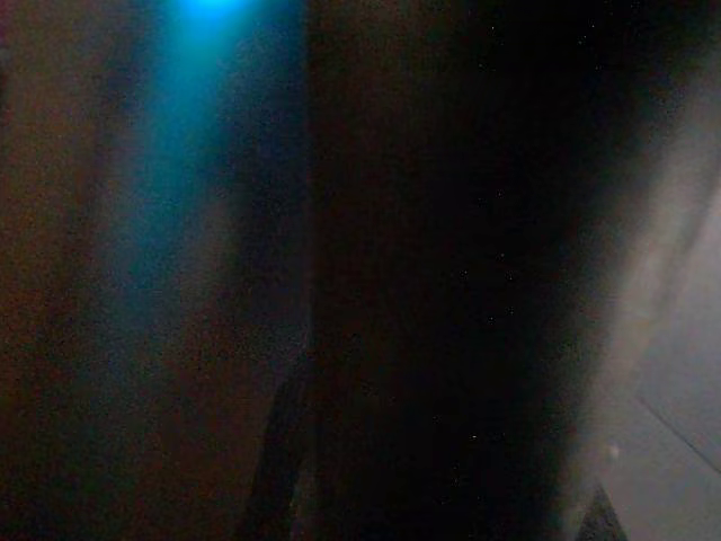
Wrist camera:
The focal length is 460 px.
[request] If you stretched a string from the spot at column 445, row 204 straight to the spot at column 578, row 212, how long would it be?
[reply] Somewhere around 1.8 cm.
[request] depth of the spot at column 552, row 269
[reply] Estimated at 6.3 cm.
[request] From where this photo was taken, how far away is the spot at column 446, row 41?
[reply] I'd estimate 6.1 cm.
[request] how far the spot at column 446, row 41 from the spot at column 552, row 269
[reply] Straight line: 3.4 cm.
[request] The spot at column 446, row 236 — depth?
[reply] Its depth is about 6.6 cm.
